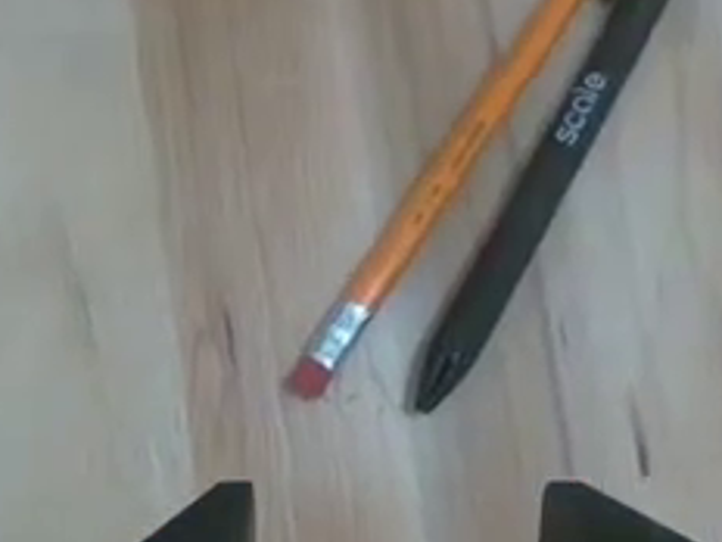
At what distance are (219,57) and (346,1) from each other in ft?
0.101

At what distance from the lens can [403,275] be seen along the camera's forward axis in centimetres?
20.9

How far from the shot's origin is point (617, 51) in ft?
0.735

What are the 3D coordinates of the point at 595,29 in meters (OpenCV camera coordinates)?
(0.052, -0.053, 0.232)

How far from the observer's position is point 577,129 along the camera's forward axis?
21.8 cm

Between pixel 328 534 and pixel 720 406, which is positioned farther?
pixel 720 406

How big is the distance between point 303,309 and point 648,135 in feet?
0.291

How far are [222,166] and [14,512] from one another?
0.079 meters

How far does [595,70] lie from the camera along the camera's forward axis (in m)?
0.222

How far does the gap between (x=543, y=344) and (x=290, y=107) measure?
72 millimetres

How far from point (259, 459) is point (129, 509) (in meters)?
0.027

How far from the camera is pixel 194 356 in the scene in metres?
0.196

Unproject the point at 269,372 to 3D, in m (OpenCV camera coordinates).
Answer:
(-0.018, 0.020, 0.199)

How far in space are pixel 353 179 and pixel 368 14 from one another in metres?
0.037

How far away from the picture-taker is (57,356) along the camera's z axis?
19.0cm

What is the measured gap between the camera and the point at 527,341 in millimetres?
214

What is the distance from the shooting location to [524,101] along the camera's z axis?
0.739 ft

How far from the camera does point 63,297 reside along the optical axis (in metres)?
0.192

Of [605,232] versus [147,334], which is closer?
[147,334]

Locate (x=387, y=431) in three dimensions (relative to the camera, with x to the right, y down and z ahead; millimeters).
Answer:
(5, 32, 202)

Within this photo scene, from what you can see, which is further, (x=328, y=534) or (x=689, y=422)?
(x=689, y=422)
